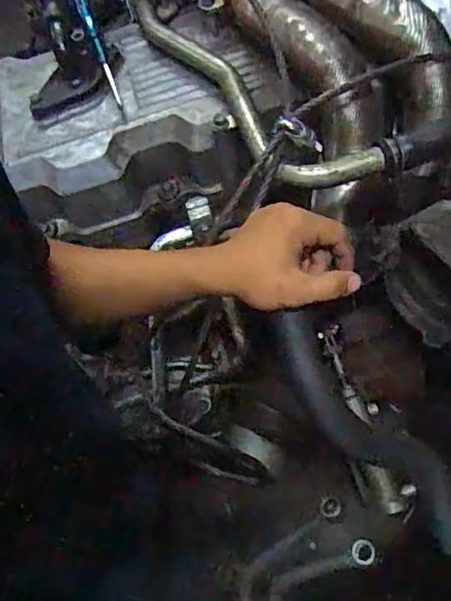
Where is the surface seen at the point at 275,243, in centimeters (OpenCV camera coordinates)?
(3.9, -4.4, 42.6)

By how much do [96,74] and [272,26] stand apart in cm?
21.9

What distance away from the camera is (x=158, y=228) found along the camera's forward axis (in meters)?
0.69

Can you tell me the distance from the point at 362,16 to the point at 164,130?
25.1cm

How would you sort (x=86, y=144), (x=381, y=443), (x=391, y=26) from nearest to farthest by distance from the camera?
(x=391, y=26)
(x=86, y=144)
(x=381, y=443)

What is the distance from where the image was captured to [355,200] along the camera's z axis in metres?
0.62

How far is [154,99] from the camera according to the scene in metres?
0.65

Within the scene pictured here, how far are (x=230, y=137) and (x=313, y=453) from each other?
452 mm

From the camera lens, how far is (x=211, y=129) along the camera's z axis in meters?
0.61

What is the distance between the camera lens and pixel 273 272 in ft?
1.38

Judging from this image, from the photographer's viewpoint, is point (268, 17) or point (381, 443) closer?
point (268, 17)

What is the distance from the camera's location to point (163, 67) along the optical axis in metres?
0.67

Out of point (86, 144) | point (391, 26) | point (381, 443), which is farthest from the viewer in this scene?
point (381, 443)

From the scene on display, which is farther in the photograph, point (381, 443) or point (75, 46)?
point (381, 443)

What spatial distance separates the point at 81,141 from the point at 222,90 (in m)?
0.18

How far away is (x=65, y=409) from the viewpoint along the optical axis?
2.150ft

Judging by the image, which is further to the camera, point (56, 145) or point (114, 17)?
point (114, 17)

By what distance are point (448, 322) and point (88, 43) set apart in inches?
21.52

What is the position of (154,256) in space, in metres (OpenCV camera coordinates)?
(-0.060, -0.037, 0.457)

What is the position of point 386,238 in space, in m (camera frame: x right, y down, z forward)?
(0.172, -0.067, 0.585)

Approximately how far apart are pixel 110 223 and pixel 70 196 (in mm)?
56

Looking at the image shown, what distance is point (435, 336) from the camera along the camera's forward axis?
0.66 m

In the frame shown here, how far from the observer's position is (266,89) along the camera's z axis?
636mm
